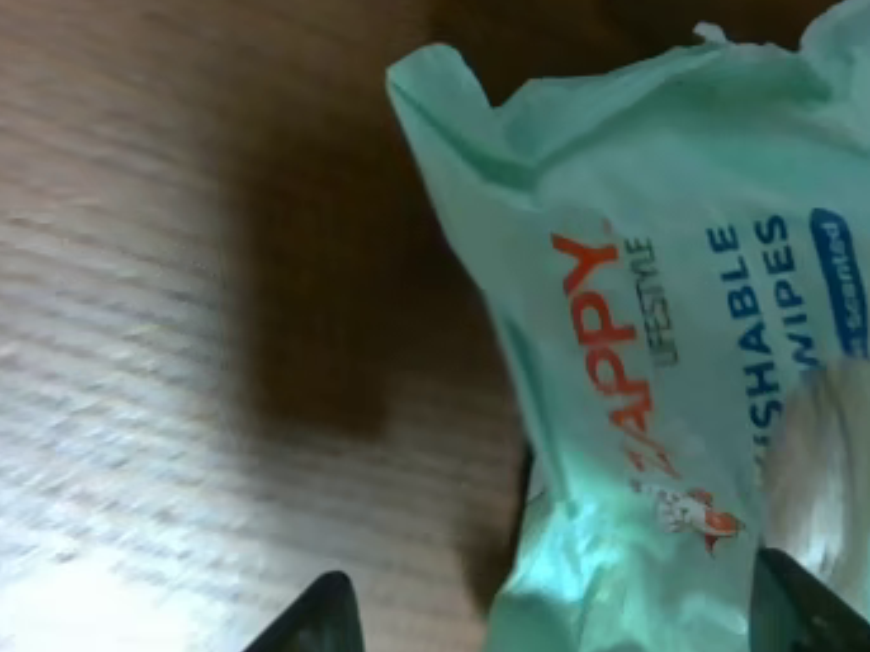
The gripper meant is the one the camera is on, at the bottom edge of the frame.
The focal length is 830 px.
In the wrist camera image, what side-to-side and up-down translation aligns the tool tip with the package at pixel (681,196)? Answer: Adjust 1.9 centimeters right and 4.3 centimeters up.
if the hand moves 5 centimeters straight ahead, does it still fall short of the package at pixel (681,196) Answer: No.
